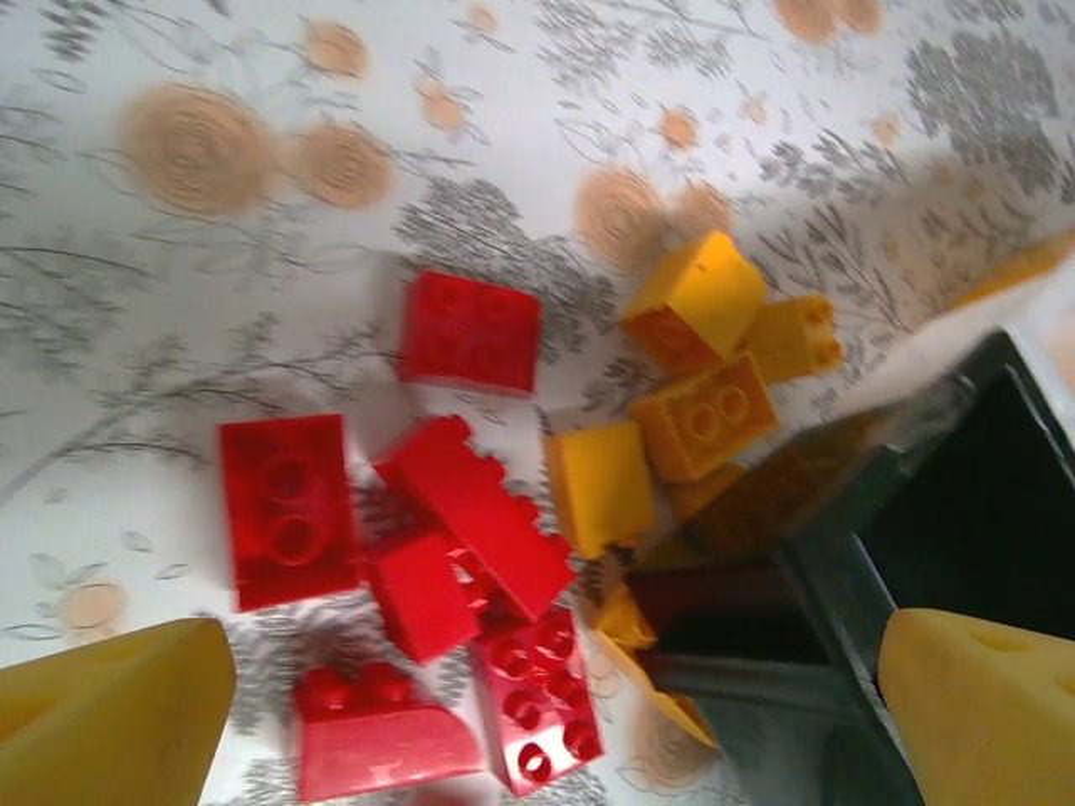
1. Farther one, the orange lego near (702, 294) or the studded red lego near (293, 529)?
The orange lego is farther.
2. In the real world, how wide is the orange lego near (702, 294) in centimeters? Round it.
The orange lego near (702, 294): about 5 cm.
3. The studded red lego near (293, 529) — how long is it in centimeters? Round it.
That's around 5 cm.
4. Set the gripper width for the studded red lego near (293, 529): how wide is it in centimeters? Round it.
Somewhere near 3 cm.
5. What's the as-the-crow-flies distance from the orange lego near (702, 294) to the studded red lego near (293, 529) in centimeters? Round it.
About 15 cm, straight-line.
